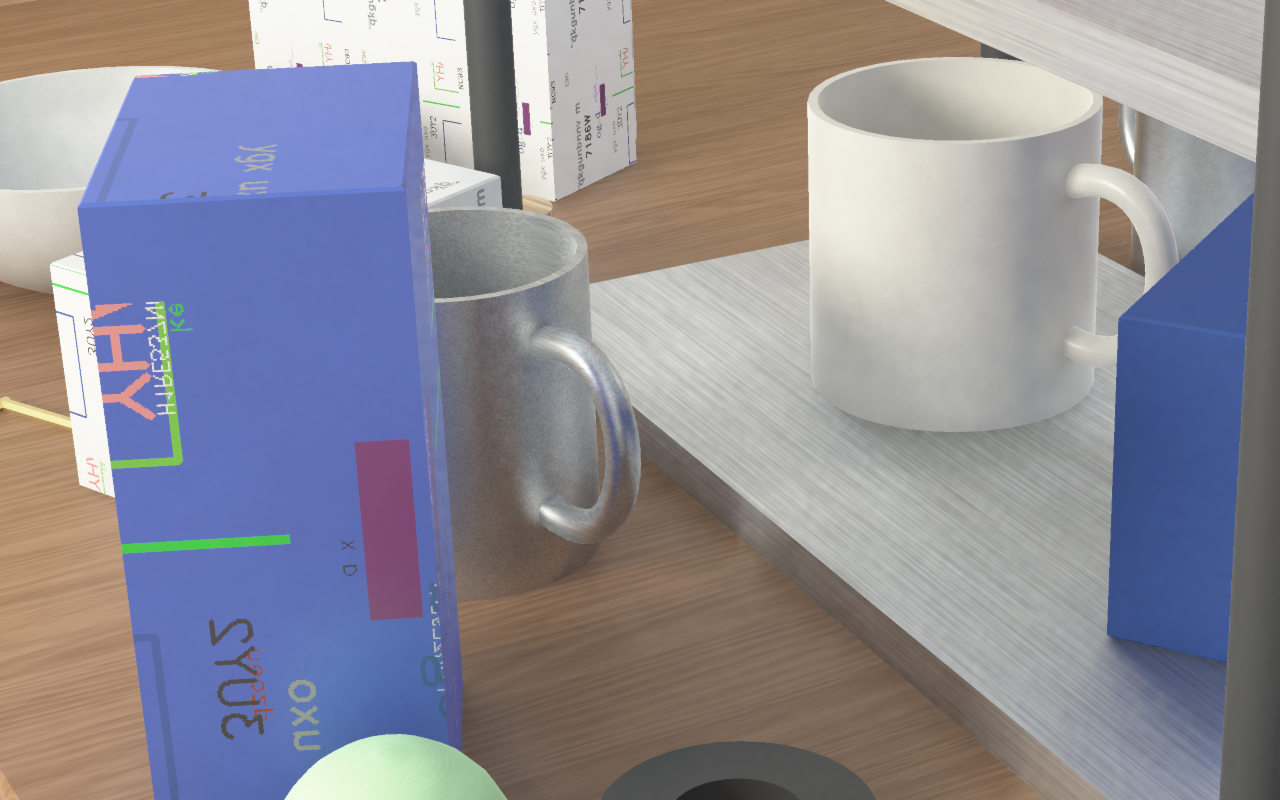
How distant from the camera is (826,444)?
81.6 cm

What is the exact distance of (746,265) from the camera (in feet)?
3.158

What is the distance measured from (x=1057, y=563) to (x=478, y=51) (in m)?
0.285

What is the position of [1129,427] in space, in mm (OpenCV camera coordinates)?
(124, 7, 670)

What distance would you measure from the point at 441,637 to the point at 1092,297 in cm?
30.7

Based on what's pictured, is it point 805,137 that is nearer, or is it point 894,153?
point 894,153

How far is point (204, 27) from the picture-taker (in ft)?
4.436

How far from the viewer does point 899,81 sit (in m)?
0.865

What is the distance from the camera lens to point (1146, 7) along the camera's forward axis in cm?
57.5

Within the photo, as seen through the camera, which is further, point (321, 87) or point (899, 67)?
point (899, 67)

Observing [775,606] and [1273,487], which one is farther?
[775,606]

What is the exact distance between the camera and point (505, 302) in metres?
0.729

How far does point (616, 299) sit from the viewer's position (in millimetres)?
936

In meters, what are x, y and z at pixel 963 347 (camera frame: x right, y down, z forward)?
(0.099, -0.016, 0.809)

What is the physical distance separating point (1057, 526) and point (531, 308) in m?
0.164

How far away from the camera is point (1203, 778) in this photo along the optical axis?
0.632 m

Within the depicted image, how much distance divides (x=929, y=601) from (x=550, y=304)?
13.4 cm

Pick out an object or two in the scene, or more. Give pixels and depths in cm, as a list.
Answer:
- mug (962, 242): 79.6 cm
